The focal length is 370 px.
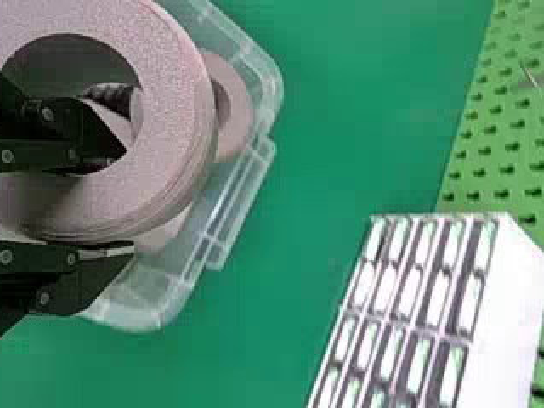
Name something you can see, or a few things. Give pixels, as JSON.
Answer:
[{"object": "clear bin", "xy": [240, 204]}]

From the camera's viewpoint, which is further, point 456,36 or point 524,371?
point 456,36

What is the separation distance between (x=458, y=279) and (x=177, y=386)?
0.368 metres

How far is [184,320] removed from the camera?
0.449 meters

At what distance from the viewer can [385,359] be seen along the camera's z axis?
47.0 cm

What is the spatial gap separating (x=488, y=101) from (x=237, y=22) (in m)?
0.557

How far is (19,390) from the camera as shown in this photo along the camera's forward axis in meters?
0.359

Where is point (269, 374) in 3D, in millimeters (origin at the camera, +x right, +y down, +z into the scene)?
(-3, 239, 509)

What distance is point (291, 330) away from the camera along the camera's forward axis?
0.532 metres

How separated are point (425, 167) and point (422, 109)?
11.5 cm

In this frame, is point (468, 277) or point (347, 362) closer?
point (468, 277)

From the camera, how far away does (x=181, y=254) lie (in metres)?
0.335

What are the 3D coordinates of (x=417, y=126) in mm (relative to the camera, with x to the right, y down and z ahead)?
(284, -151, 708)

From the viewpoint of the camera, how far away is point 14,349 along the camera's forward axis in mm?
358

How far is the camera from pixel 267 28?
1.775 ft

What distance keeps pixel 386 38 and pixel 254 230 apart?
0.451 meters

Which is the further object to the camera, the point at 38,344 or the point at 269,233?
the point at 269,233

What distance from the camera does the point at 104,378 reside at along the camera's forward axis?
398mm
